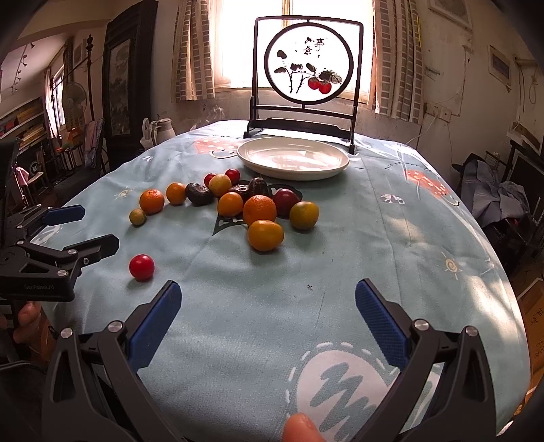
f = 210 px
The point at (172, 145) lies at roughly 56 centimeters from the camera.
The point at (166, 355) lies at roughly 13 centimeters from the camera.
The point at (279, 319) lies at roughly 17 centimeters from the camera.
The point at (382, 80) lies at roughly 75 centimeters from the camera.
The point at (142, 218) lies at roughly 28 centimeters from the camera.
The point at (149, 279) lies at roughly 20 centimeters from the camera.
The point at (338, 68) sits 49 centimeters from the camera.
